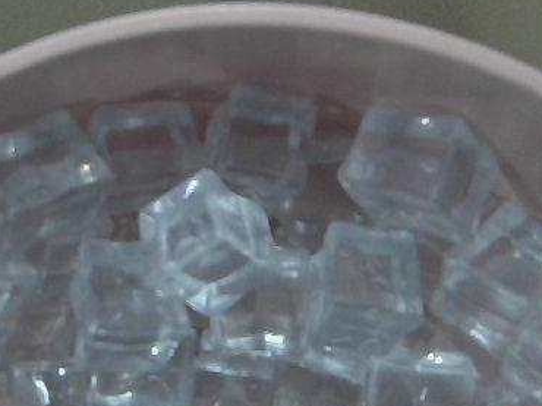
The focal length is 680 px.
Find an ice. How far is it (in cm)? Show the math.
Position in the image: (421, 172)
Opposite edges: (348, 155), (494, 186)
Apparent size = sqrt((494 - 348)**2 + (186 - 155)**2) = 149 px
True size ~ 2.9 cm
Distance = focal length * true size / apparent size = 680 * 2.9 / 149 = 13.2 cm
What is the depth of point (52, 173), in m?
0.142
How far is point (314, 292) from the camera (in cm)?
15.6
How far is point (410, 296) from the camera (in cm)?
15.3
